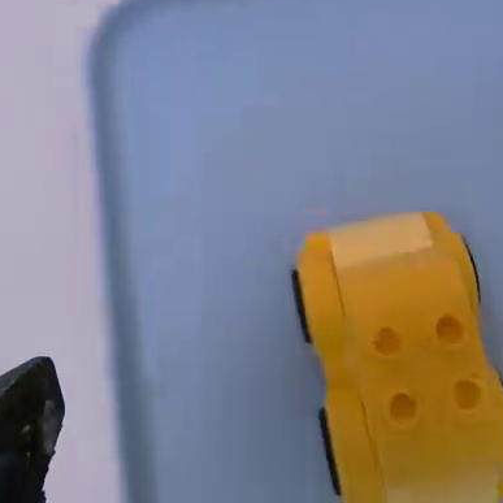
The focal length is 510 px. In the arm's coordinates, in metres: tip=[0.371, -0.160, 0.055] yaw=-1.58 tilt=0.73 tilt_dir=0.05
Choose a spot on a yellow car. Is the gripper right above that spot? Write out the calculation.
Yellow car: pixel (419, 328)
Spot straight below the gripper: (322, 366)
Error right in the image: about 0.027 m
Error up in the image: about 0.010 m
Image right, in the arm's axes = (cos(yaw), sin(yaw)) = (cos(-1.58), sin(-1.58)) = (-0.009, -1.000)
Image up, in the arm's axes = (-sin(yaw), cos(yaw)) = (1.000, -0.009)
Move = error right * image right + error up * image up = 0.027 * (-0.009, -1.000) + 0.010 * (1.000, -0.009) = (0.010, -0.027) m
Goal = tip + move = (0.371, -0.160) + (0.010, -0.027) = (0.381, -0.187) m
Length of the move = sqrt(0.010^2 + (-0.027)^2) = 0.029 m
Lined up (within 0.02 m)? 0.029 >= 0.02, so no
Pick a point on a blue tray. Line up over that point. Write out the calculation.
Blue tray: pixel (202, 151)
Spot straight below the gripper: (322, 366)
Error right in the image: about -0.049 m
Error up in the image: about 0.082 m
Image right, in the arm's axes = (cos(yaw), sin(yaw)) = (cos(-1.58), sin(-1.58)) = (-0.009, -1.000)
Image up, in the arm's axes = (-sin(yaw), cos(yaw)) = (1.000, -0.009)
Move = error right * image right + error up * image up = -0.049 * (-0.009, -1.000) + 0.082 * (1.000, -0.009) = (0.082, 0.048) m
Goal = tip + move = (0.371, -0.160) + (0.082, 0.048) = (0.453, -0.112) m
Length of the move = sqrt(0.082^2 + 0.048^2) = 0.095 m
Lined up already (within 0.02 m)? 0.095 >= 0.02, so no
